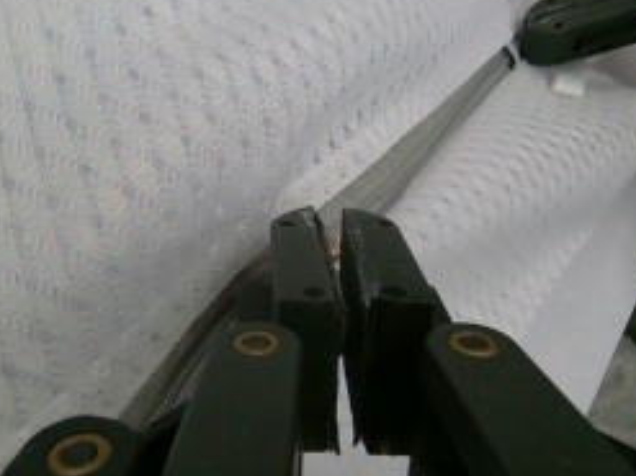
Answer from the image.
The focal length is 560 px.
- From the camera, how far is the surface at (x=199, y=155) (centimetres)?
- 13.2cm
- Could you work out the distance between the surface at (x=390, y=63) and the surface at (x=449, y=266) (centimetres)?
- 6.6cm
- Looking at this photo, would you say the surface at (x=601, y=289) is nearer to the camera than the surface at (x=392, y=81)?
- No
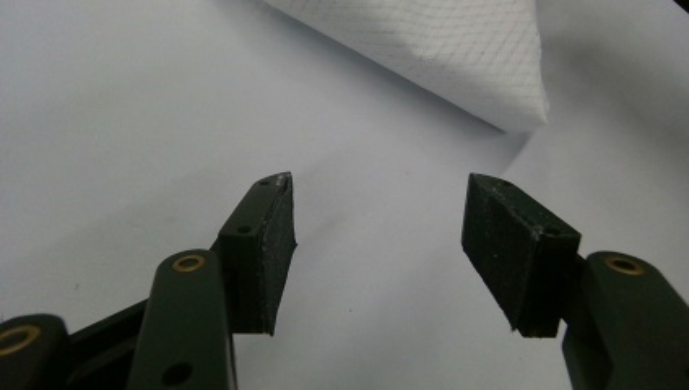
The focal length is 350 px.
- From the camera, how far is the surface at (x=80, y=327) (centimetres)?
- 11.9cm
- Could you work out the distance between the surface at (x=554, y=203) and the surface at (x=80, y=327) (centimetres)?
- 23.5cm
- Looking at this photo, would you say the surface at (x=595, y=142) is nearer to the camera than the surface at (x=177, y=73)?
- No
